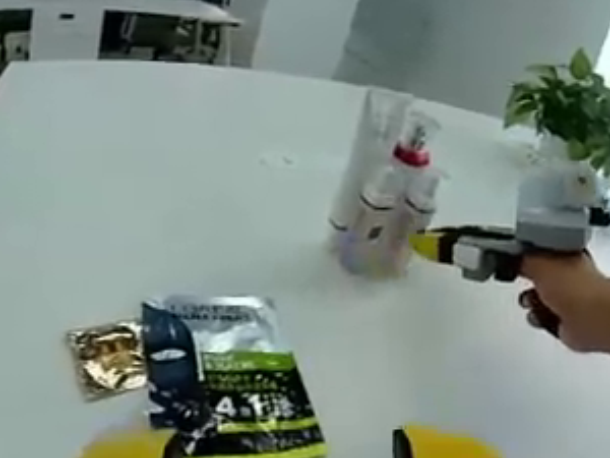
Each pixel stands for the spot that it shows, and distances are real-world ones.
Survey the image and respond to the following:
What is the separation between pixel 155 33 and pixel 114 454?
11.637ft

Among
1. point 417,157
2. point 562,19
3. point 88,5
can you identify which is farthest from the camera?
point 562,19

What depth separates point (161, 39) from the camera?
3092 mm

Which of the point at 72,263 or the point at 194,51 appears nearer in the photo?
the point at 72,263

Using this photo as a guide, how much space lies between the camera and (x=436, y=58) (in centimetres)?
292.9

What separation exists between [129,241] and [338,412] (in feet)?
0.820

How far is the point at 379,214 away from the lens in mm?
422

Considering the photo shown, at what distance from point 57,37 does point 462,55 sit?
2579mm

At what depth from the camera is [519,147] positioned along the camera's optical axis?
1305 mm

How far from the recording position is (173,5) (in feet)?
7.961

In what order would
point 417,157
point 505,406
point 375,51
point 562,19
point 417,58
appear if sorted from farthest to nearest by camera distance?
point 375,51 > point 417,58 > point 562,19 > point 417,157 > point 505,406

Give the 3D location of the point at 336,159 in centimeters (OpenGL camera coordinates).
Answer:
(5.3, 11.4, -70.6)

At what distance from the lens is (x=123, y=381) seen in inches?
10.41

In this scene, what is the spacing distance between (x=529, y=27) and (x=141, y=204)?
2765 mm

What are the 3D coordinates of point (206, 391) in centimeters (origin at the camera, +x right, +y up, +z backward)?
(-6.7, -11.3, -27.7)

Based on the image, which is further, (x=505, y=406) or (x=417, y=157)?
(x=417, y=157)

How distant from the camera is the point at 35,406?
22.3 cm

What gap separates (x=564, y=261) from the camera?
316 millimetres

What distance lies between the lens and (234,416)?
268 millimetres

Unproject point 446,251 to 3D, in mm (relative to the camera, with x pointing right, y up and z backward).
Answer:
(137, -21, -402)

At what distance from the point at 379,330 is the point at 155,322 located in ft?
0.649

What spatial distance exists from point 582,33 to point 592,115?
66.80 inches

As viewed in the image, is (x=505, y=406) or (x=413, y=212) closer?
(x=505, y=406)
